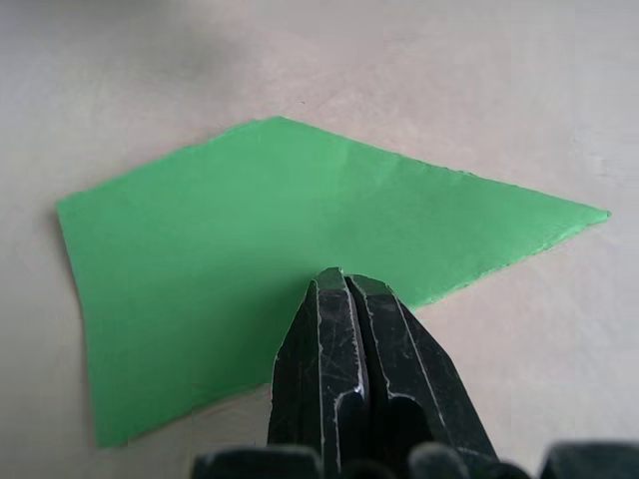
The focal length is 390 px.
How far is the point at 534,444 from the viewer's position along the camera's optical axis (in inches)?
3.51

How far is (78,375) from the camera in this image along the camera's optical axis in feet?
0.32

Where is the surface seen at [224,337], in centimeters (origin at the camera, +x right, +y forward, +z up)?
(-2.3, 9.6, -2.5)

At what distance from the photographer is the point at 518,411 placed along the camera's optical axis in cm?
9.2

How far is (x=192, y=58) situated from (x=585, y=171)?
0.491ft

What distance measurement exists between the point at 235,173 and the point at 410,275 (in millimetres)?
63

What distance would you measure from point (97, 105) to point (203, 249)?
0.09m

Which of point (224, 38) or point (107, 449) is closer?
point (107, 449)

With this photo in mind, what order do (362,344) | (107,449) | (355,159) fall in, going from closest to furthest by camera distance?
(362,344), (107,449), (355,159)

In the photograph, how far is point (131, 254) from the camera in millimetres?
112

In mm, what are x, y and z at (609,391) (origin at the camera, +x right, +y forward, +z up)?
(70, 94, -38)

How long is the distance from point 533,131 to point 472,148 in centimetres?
2.2

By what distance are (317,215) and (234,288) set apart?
3.0cm

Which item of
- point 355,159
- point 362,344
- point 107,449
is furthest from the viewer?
point 355,159

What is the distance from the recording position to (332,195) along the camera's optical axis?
111 millimetres

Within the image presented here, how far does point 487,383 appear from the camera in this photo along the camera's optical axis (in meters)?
0.10

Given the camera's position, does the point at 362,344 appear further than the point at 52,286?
No

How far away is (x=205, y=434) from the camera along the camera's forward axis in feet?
0.31

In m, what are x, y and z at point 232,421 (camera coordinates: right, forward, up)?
(-0.021, 0.094, -0.045)

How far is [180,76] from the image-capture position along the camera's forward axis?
15.5cm

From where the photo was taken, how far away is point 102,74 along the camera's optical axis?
0.16 metres

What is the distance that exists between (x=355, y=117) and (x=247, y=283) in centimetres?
7.3
